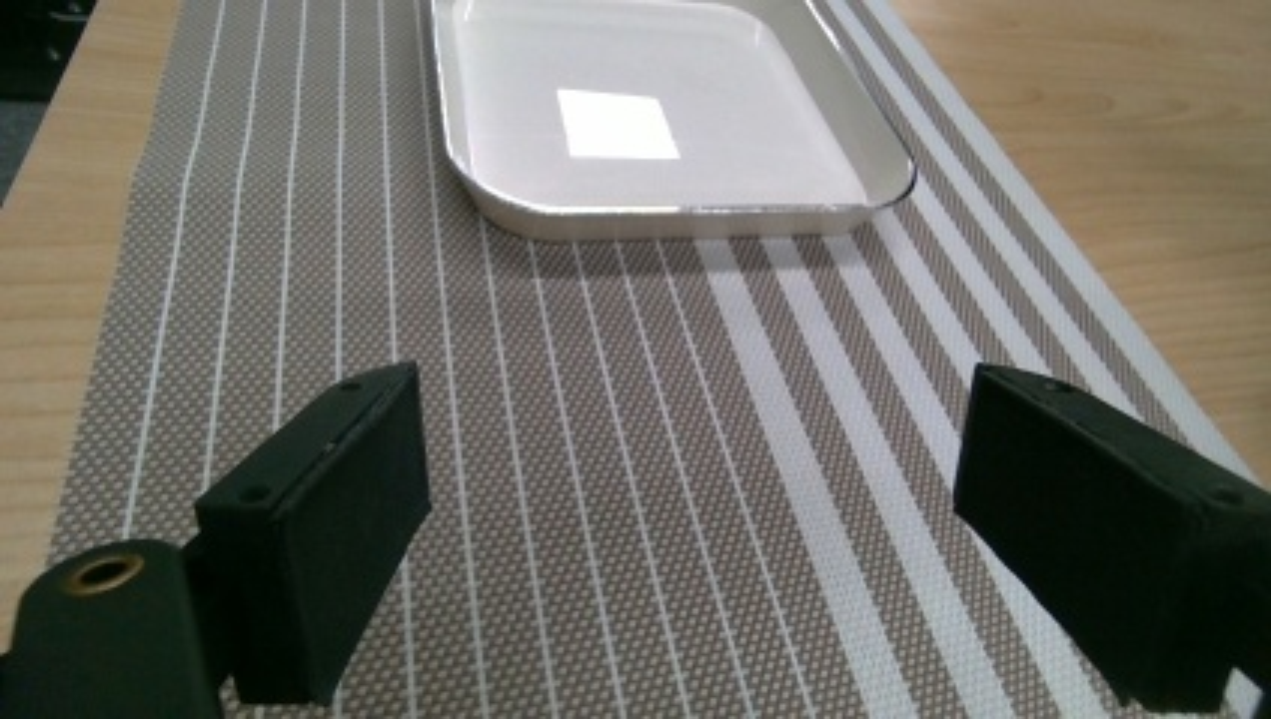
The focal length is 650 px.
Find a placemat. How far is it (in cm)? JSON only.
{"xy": [693, 552], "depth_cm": 14.6}
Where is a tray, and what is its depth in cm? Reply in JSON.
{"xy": [654, 118], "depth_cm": 23.0}
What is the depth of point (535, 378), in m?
0.162
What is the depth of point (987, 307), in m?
0.211
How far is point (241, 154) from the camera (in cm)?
18.3
